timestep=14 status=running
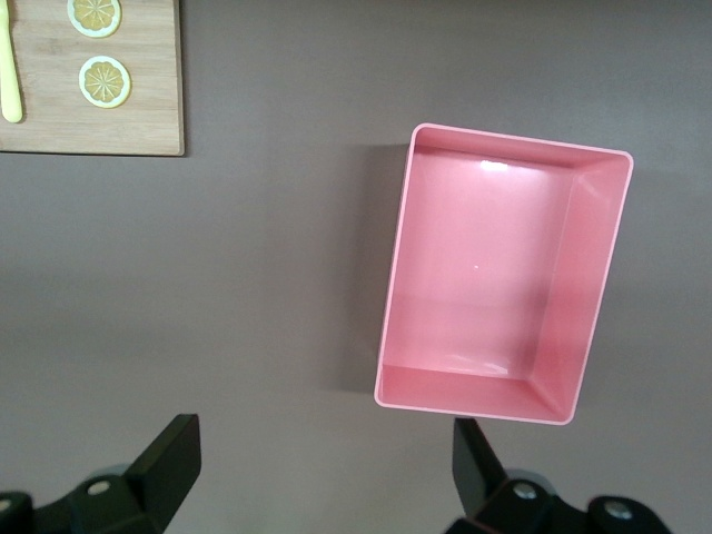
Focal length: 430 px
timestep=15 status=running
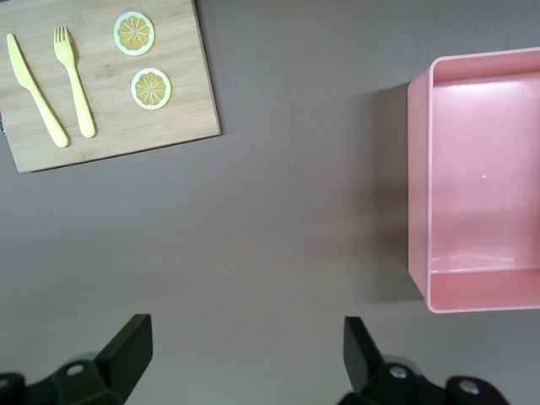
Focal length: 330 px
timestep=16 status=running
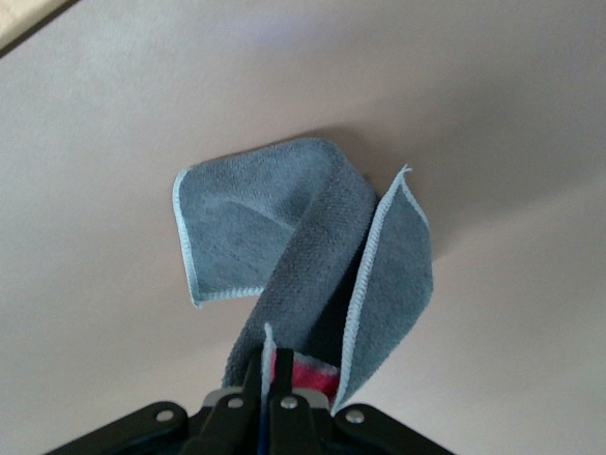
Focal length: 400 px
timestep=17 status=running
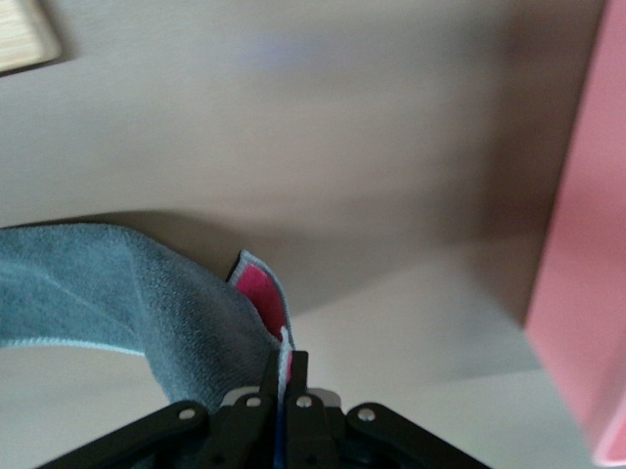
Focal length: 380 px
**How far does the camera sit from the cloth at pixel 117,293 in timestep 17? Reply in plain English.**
The camera depth at the cloth at pixel 117,293 in timestep 17 is 9.2 in.

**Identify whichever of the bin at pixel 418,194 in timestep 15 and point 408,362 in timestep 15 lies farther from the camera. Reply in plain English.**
As for the bin at pixel 418,194 in timestep 15 and point 408,362 in timestep 15, the farther away is point 408,362 in timestep 15.

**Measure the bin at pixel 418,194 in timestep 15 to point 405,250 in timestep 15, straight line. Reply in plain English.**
The straight-line distance between the bin at pixel 418,194 in timestep 15 and point 405,250 in timestep 15 is 4.6 in.

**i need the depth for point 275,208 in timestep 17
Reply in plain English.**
From where the picture was taken, point 275,208 in timestep 17 is about 9.5 in away.

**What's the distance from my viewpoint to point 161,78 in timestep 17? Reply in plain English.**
As far as I can tell, point 161,78 in timestep 17 is 7.9 in from the camera.

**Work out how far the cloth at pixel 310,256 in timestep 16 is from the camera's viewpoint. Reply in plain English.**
The distance from the camera to the cloth at pixel 310,256 in timestep 16 comes out to 6.8 in.

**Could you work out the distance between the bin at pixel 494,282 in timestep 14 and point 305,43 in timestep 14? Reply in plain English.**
The estimated distance from point 305,43 in timestep 14 to the bin at pixel 494,282 in timestep 14 is 15.4 in.

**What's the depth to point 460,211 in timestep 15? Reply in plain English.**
Point 460,211 in timestep 15 has a depth from the camera of 19.8 in.

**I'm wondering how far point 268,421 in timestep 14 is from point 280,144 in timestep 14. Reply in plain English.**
Measured in 3D, the distance from point 280,144 in timestep 14 to point 268,421 in timestep 14 is 15.1 in.

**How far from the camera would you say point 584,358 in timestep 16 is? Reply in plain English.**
The estimated depth of point 584,358 in timestep 16 from the camera is 12.6 in.

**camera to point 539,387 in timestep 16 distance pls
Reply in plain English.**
From the lens, point 539,387 in timestep 16 is about 13.1 in away.

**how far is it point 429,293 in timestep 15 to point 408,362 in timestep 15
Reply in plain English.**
The 3D distance between point 429,293 in timestep 15 and point 408,362 in timestep 15 comes to 8.1 in.

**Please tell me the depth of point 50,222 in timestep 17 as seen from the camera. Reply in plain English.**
The estimated depth of point 50,222 in timestep 17 from the camera is 9.3 in.

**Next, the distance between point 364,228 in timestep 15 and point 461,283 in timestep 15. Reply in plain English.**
The real-world distance between point 364,228 in timestep 15 and point 461,283 in timestep 15 is approximately 6.5 in.

